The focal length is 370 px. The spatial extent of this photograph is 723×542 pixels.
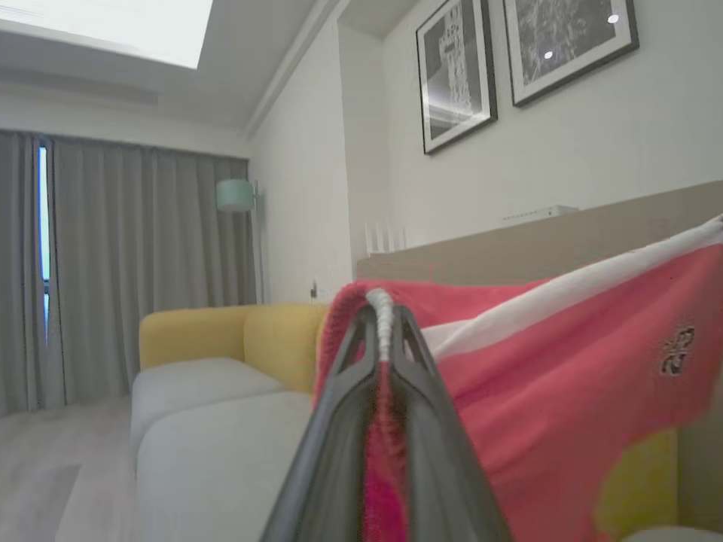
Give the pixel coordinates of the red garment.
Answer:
(578, 376)

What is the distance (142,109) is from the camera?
3110 mm

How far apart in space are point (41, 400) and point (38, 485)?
153.5 cm

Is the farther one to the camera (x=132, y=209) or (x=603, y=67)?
(x=132, y=209)

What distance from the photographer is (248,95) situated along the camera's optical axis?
2.987 metres

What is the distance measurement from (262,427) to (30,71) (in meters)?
3.161

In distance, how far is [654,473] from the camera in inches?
23.67

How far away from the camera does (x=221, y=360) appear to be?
220.9 cm

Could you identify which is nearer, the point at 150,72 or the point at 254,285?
the point at 150,72

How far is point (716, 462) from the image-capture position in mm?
621

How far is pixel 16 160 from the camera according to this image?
2.744 m

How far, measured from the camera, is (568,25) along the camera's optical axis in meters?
1.136

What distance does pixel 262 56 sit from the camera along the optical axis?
100.24 inches

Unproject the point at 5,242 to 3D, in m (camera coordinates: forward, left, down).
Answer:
(2.661, 2.540, -0.208)

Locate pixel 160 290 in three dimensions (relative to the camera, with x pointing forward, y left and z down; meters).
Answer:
(3.120, 1.670, 0.168)

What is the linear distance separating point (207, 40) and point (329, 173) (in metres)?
1.260

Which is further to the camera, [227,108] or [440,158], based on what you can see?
[227,108]

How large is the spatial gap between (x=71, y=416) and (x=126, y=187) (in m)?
1.772
